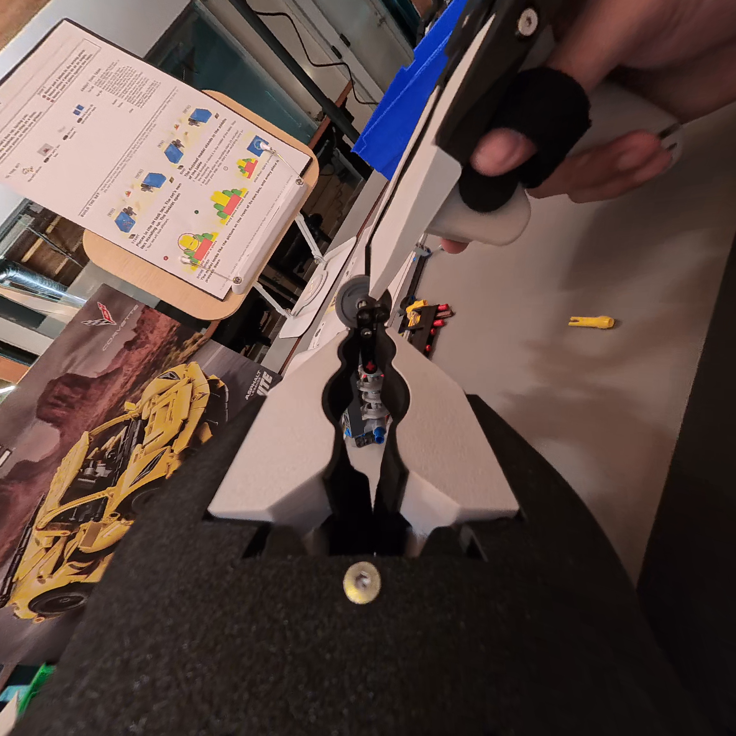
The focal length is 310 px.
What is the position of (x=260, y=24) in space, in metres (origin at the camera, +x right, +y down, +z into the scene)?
(-0.214, -0.687, 0.618)

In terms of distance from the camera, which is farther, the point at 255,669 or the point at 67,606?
the point at 67,606

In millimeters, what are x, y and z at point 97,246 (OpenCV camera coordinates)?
(-392, -176, 449)

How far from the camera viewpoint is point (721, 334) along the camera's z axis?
4.21 inches

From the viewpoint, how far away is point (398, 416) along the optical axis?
10.6cm

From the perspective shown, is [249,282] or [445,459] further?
[249,282]

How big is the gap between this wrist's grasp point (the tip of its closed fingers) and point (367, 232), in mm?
452

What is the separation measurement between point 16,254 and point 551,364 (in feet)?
17.163

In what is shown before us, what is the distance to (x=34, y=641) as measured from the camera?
1.005ft

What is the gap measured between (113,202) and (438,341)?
1.734 feet

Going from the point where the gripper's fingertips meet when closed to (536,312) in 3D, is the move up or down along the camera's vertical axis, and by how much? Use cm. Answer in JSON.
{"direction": "up", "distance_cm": 2.1}

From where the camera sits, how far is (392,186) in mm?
160

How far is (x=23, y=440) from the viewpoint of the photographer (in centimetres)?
32.6

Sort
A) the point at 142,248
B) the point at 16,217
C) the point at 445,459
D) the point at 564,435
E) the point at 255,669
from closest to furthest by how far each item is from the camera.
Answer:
1. the point at 255,669
2. the point at 445,459
3. the point at 564,435
4. the point at 142,248
5. the point at 16,217

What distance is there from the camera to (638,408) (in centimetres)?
13.0

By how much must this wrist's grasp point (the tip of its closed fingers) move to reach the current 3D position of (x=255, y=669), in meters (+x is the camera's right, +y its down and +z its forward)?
(-0.015, 0.055, -0.112)

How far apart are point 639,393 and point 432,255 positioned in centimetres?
24.2

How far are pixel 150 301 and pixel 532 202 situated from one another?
3688 millimetres

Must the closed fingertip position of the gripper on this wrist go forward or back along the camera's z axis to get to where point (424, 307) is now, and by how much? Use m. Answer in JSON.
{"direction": "forward", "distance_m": 0.123}

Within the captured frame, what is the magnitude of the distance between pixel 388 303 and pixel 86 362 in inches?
15.98

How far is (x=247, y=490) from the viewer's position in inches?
2.69

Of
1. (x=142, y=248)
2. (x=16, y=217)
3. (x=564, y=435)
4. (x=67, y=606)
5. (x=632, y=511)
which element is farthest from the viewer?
(x=16, y=217)

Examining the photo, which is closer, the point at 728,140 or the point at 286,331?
the point at 728,140

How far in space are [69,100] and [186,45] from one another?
178.65 inches

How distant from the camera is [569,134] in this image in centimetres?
11.3

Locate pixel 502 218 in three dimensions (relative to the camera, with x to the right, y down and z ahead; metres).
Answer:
(0.059, -0.066, 0.136)

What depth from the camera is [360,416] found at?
16.4 cm
